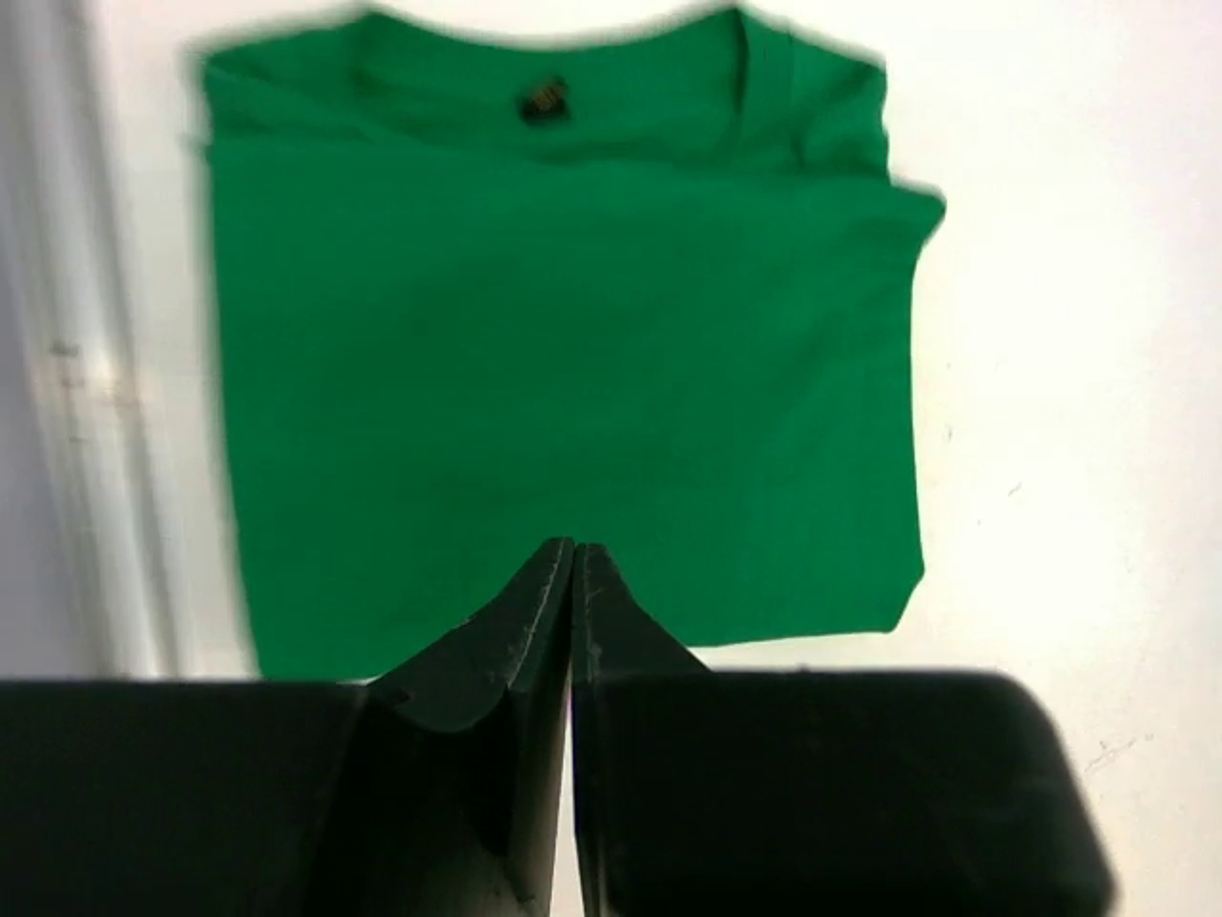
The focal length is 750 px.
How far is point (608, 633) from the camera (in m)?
0.095
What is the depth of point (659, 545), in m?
0.296
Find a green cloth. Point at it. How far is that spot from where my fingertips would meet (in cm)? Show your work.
Where the fingertips would meet: at (575, 555), depth ≈ 14.9 cm
Green cloth: at (604, 316), depth ≈ 28.1 cm
Forward = object depth − fingertip depth = 28.1 − 14.9 = 13.2 cm
Right of the fingertips ≈ 0.6 cm
Down from the fingertips ≈ -7.5 cm
Total distance = √(forward² + right² + down²) = √(13.2² + 0.6² + (-7.5)²) = 15.2 cm
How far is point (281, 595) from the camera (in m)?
0.280
